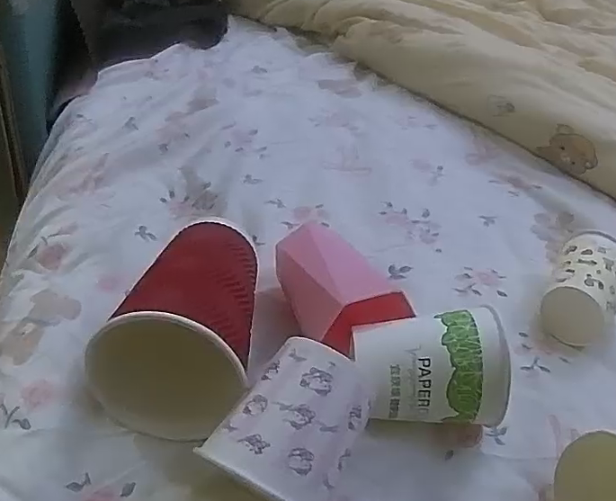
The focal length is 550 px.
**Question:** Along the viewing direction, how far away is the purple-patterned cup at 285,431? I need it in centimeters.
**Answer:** About 22.4 cm

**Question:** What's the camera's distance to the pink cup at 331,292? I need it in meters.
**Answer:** About 0.311 m

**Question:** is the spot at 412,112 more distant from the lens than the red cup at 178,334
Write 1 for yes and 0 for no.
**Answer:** 1

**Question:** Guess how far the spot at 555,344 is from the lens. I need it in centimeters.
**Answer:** About 37.6 cm

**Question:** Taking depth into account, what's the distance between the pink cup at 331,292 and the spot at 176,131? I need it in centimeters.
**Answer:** About 30.6 cm

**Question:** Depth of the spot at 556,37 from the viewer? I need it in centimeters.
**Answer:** About 81.2 cm

